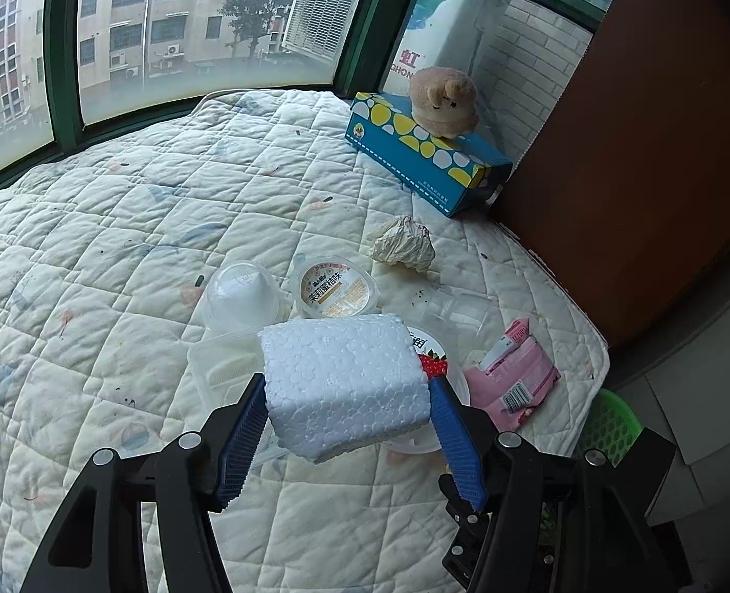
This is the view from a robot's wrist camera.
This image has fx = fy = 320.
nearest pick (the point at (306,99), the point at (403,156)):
the point at (403,156)
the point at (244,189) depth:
13.4 inches
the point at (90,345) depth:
7.1 inches
